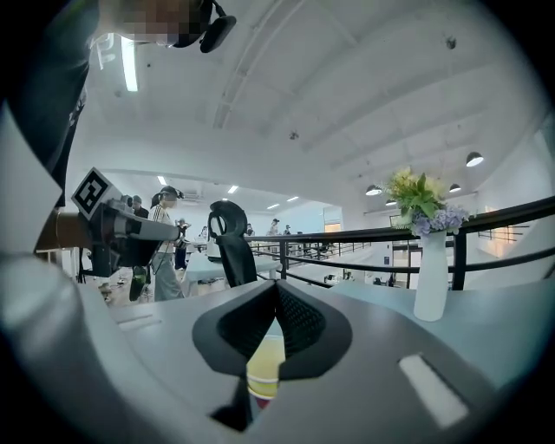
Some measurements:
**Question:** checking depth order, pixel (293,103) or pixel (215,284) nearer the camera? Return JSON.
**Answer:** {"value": "pixel (293,103)"}

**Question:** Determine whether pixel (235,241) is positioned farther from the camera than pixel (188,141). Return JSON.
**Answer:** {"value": false}

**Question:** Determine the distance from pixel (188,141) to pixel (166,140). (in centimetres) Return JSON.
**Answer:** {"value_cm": 49}

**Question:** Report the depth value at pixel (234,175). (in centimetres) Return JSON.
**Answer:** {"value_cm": 291}

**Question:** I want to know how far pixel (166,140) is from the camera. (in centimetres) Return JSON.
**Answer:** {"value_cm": 197}

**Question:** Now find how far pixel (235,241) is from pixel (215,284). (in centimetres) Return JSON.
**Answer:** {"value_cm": 284}

